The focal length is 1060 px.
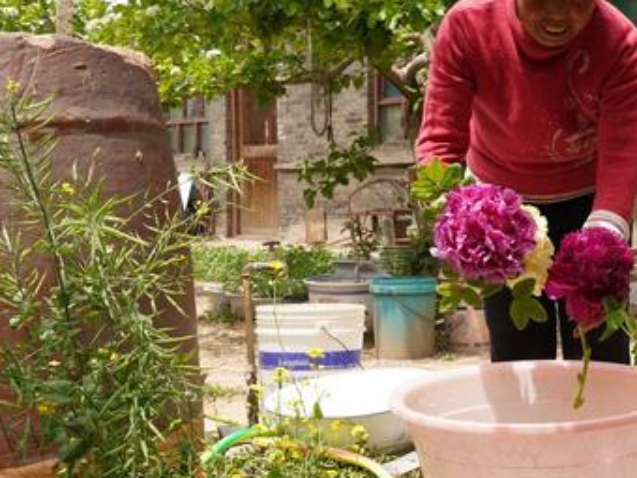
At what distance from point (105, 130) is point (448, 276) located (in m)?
0.93

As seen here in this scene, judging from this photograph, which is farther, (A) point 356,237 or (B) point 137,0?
(A) point 356,237

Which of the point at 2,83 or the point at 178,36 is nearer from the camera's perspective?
the point at 2,83

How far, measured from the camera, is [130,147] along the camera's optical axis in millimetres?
2726

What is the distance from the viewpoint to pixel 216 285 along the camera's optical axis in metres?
8.51

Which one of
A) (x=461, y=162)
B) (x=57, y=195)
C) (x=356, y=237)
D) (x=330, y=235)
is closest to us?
(x=57, y=195)

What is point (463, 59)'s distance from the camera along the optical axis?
2.70 metres

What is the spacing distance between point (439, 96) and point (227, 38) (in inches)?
165

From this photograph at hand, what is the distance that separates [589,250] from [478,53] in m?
0.67

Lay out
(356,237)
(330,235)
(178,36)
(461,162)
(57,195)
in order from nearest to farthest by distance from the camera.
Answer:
(57,195)
(461,162)
(178,36)
(356,237)
(330,235)

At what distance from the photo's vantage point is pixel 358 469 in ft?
10.2

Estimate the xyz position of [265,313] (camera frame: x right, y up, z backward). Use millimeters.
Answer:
(-209, -295, -4203)

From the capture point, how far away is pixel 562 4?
2.37 meters

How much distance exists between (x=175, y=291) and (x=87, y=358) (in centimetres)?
37

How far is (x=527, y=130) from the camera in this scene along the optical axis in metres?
2.71

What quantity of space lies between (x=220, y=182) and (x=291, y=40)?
4984mm

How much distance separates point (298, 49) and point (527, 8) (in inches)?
196

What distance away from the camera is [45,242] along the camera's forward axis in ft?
6.74

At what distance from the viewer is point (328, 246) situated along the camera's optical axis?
37.1 ft

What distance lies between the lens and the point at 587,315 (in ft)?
7.68

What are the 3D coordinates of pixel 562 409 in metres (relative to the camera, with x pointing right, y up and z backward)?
(0.66, -0.46, -2.82)

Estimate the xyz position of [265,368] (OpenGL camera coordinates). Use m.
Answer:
(-0.21, -0.51, -4.23)

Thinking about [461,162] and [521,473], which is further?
[461,162]
